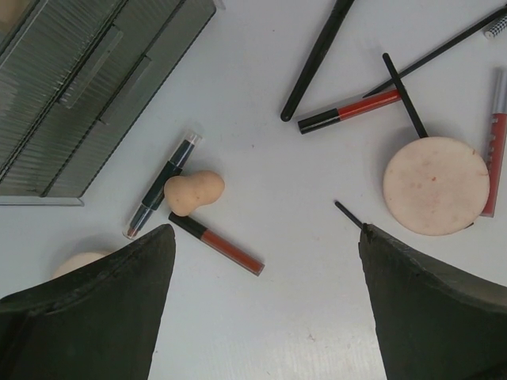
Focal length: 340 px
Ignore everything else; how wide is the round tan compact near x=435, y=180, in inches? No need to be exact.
3 in

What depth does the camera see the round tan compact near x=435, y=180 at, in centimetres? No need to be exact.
29 cm

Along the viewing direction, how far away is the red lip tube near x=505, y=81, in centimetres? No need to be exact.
30 cm

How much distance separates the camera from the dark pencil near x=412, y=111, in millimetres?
305 mm

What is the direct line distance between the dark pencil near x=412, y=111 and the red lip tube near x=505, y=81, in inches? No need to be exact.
3 in

